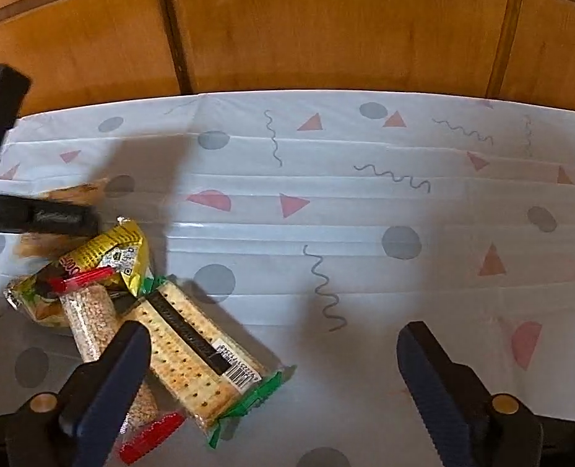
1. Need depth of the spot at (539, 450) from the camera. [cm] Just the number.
5.6
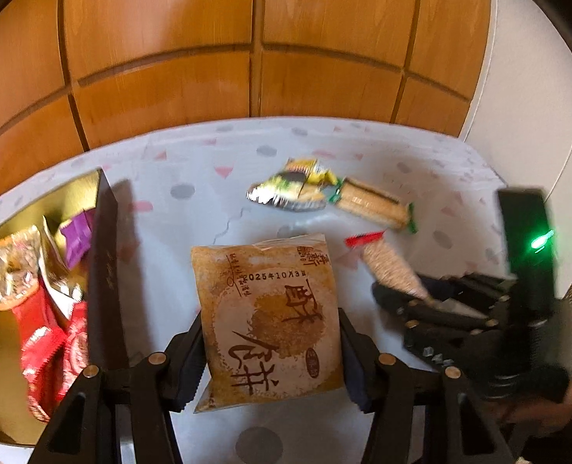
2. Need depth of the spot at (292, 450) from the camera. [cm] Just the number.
10.2
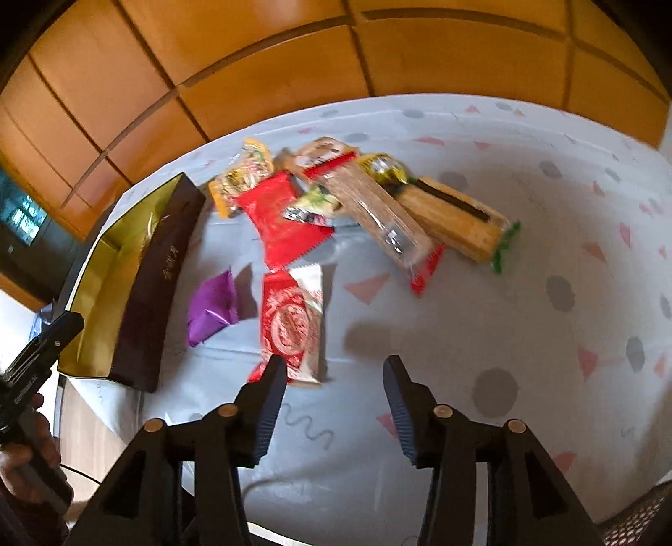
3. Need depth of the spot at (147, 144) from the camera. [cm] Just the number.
45.7
